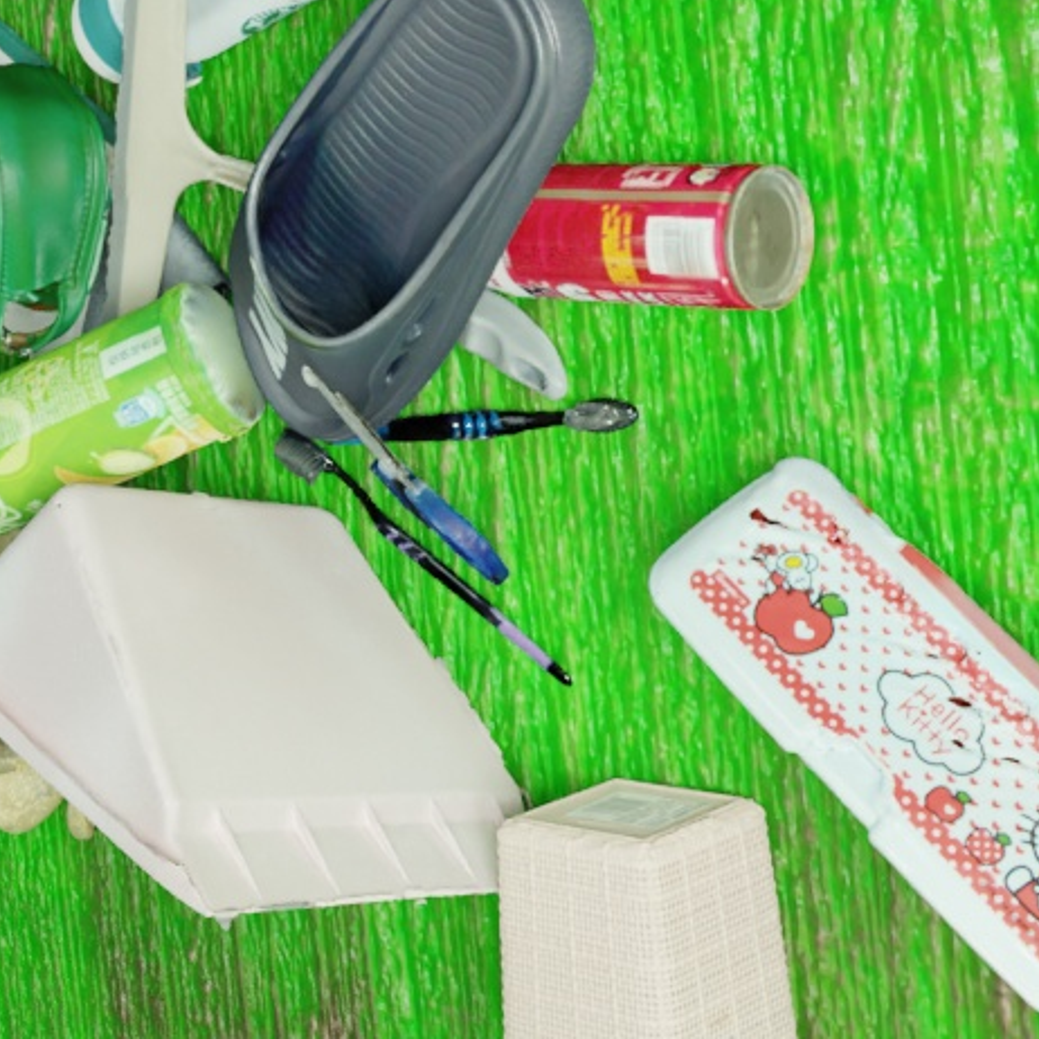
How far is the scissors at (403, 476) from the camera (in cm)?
82.5
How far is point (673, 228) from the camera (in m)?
0.757
